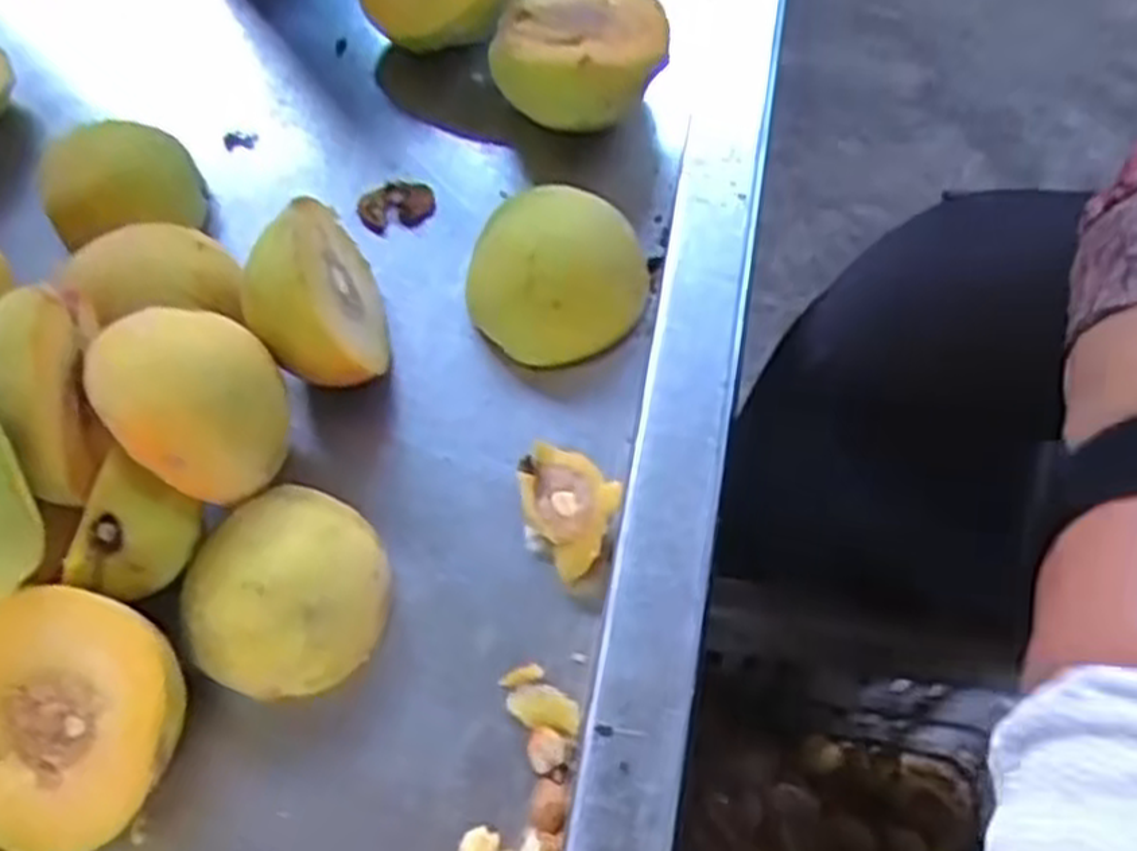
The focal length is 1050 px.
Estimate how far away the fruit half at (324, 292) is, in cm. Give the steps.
Endpoints: (314, 199), (316, 385)
True span ~ 6.1 cm
Span in the image = sqrt((316 - 314)**2 + (385 - 199)**2) = 186 px
Depth = focal length * true span / span in the image = 1050 * 6.1 / 186 = 34.4 cm
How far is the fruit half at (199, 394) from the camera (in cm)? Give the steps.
Endpoints: (87, 399), (289, 399)
True span ~ 6.0 cm
Span in the image = 289 - 87 = 202 px
Depth = focal length * true span / span in the image = 1050 * 6.0 / 202 = 31.2 cm
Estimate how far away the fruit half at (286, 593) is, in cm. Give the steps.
Endpoints: (284, 484), (284, 698)
True span ~ 6.5 cm
Span in the image = 698 - 484 = 214 px
Depth = focal length * true span / span in the image = 1050 * 6.5 / 214 = 31.9 cm
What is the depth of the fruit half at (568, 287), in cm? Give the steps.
Endpoints: (466, 279), (649, 278)
True span ~ 6.3 cm
Span in the image = sqrt((649 - 466)**2 + (279 - 278)**2) = 183 px
Depth = focal length * true span / span in the image = 1050 * 6.3 / 183 = 36.1 cm
